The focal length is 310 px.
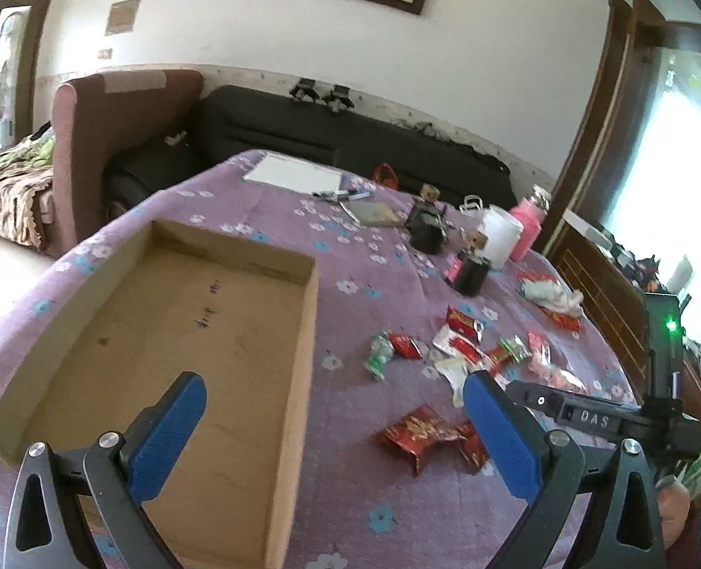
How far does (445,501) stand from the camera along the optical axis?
0.616 ft

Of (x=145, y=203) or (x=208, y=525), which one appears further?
(x=145, y=203)

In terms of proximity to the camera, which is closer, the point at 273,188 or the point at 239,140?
the point at 273,188

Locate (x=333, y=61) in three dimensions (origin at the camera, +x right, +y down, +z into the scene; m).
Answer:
(-0.080, -1.280, 1.415)

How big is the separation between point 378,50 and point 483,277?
1.62m

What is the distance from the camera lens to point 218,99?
1358 millimetres

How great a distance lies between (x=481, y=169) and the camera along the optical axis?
1.53 m

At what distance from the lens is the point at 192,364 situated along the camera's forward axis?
21.5 centimetres

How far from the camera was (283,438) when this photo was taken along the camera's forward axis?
0.20 metres

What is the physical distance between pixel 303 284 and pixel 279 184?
316 mm

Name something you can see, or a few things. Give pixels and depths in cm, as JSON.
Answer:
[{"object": "purple flowered cloth", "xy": [230, 207], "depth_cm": 43.6}]

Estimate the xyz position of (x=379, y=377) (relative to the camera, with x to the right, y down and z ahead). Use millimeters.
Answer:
(28, 86, 274)

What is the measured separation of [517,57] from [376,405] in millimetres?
2106

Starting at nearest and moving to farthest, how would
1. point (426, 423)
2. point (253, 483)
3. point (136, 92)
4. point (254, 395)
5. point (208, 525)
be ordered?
point (208, 525) → point (253, 483) → point (254, 395) → point (426, 423) → point (136, 92)

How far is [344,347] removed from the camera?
29.4 cm

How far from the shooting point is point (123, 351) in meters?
0.20

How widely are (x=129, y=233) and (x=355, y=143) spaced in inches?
53.76

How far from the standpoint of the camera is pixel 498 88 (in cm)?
142.1
